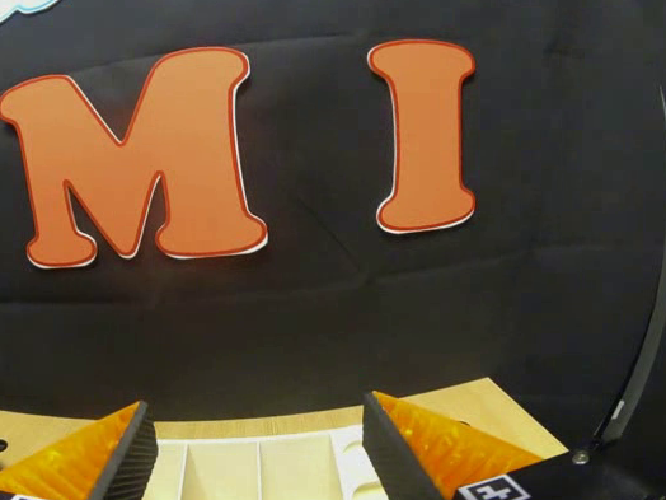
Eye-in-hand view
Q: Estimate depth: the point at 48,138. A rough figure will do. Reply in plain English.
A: Judging by eye, the point at 48,138 is 425 millimetres from the camera.
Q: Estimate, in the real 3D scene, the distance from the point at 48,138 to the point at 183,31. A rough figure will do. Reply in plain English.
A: A straight line from the point at 48,138 to the point at 183,31 would be 245 millimetres long.
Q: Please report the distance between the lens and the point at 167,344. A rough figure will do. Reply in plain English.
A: From the lens, the point at 167,344 is about 587 millimetres away.
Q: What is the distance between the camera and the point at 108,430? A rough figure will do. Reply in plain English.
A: In camera coordinates, the point at 108,430 has a depth of 111 millimetres.
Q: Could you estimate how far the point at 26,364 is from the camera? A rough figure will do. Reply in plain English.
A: The camera sees the point at 26,364 at a depth of 552 millimetres.
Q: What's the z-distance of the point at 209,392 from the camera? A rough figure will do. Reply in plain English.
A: The photo places the point at 209,392 at a depth of 643 millimetres.
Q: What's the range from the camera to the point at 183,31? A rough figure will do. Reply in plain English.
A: The distance between the lens and the point at 183,31 is 427 millimetres.
